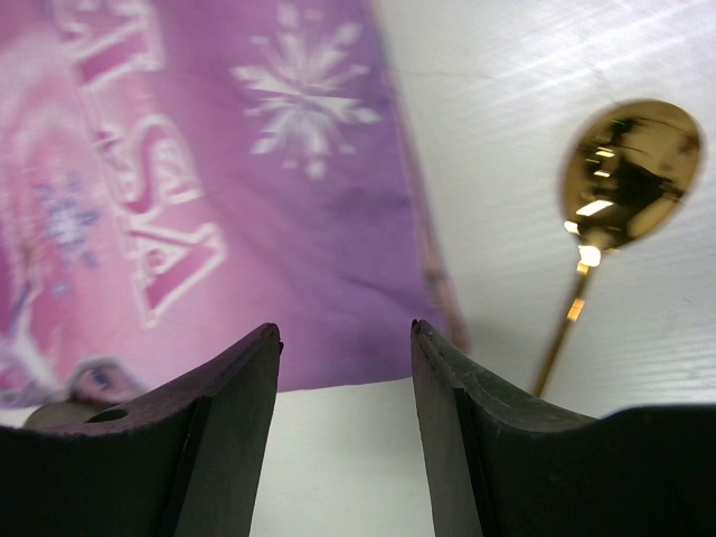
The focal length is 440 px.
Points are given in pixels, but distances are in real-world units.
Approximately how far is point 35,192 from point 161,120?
0.143 m

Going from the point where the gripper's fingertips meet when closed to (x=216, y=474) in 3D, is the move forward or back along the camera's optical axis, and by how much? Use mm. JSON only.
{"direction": "back", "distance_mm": 68}

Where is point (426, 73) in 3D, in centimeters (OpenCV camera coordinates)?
(2.8, -8.3, 18.4)

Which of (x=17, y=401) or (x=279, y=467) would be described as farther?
(x=17, y=401)

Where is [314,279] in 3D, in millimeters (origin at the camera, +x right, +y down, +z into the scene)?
(-22, 4, 217)

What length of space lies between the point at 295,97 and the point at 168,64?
8.5 cm

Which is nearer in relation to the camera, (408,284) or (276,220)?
(408,284)

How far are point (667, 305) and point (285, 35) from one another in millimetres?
196

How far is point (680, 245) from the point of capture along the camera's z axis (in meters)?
0.157

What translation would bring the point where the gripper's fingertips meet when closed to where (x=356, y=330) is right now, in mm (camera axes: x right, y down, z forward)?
(3, 8, 58)

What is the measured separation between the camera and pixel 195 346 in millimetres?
265

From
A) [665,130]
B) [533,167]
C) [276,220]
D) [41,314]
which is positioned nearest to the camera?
[665,130]

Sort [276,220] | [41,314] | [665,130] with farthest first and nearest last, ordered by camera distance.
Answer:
[41,314], [276,220], [665,130]

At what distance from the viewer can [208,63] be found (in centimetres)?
22.4

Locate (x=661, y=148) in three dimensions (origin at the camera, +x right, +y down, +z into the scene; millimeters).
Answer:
(105, -43, 153)

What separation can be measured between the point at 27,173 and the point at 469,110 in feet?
1.027

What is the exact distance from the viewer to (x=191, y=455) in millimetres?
70

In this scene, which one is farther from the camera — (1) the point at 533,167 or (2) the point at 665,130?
(1) the point at 533,167

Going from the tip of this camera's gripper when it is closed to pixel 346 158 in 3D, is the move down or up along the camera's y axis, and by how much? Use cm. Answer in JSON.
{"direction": "up", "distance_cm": 7.1}

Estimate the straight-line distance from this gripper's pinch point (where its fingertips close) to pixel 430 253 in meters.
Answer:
0.061

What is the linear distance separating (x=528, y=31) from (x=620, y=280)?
10.0cm

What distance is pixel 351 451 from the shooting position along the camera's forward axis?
244mm

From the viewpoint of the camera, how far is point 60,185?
0.980ft

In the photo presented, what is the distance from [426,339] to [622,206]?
0.098 meters

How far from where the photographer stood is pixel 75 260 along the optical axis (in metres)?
0.307

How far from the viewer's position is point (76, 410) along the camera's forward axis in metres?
0.315

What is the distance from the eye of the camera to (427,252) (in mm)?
190
